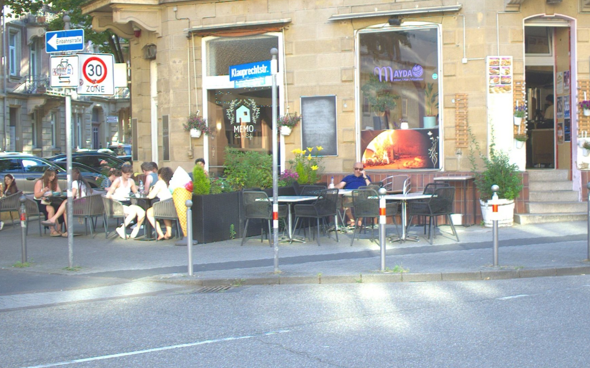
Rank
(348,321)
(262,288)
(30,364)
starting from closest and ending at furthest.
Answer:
(30,364) < (348,321) < (262,288)

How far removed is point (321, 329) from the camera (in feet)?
34.4

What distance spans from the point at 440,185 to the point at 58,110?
4243cm

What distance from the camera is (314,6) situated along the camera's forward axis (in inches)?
904

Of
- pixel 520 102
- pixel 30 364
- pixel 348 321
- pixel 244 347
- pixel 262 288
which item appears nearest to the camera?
pixel 30 364

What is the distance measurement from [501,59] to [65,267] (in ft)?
30.0

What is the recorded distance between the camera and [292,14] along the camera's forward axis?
23.2 metres

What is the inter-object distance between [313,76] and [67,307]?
10908 millimetres

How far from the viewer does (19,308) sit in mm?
13004

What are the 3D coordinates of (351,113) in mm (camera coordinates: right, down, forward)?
(1096, -1364, 22609)

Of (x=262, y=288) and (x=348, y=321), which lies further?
(x=262, y=288)

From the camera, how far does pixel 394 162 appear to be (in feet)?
73.2

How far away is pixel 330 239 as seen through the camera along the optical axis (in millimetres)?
19404

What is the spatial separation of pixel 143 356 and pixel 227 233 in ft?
33.6

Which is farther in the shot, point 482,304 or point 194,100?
point 194,100

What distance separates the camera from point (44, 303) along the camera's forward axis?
13.2 m

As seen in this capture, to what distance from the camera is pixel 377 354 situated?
8.94 meters

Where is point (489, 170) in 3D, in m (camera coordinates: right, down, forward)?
(3.58, -0.25, 21.32)

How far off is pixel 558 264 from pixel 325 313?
16.1ft

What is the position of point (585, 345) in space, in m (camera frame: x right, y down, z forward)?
(2.30, 1.27, 9.16)

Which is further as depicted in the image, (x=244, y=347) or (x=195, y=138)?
(x=195, y=138)

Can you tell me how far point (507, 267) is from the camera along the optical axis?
14.8 metres

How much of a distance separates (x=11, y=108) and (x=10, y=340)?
46.9 meters
